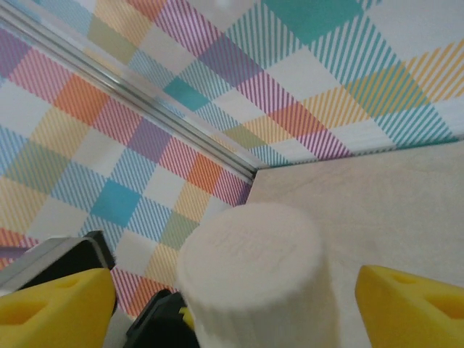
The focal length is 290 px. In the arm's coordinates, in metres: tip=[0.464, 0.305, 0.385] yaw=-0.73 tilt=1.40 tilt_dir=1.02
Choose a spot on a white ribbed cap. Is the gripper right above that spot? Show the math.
White ribbed cap: pixel (254, 278)
Where the gripper would land: (233, 282)
Error right in the picture ≈ 0.022 m
Error up in the picture ≈ -0.013 m
Picture right, in the arm's axes = (cos(yaw), sin(yaw)) = (cos(-0.73), sin(-0.73)) = (0.745, -0.667)
Picture up, in the arm's axes = (-sin(yaw), cos(yaw)) = (0.667, 0.745)
Move = error right × picture right + error up × picture up = 0.022 × (0.745, -0.667) + (-0.013) × (0.667, 0.745) = (0.008, -0.024) m
Target = tip + move = (0.464, 0.305) + (0.008, -0.024) = (0.472, 0.281) m
Length of the move = √(0.008² + (-0.024)²) = 0.025 m
Lined up (within 0.02 m)? 0.025 ≥ 0.02, so no
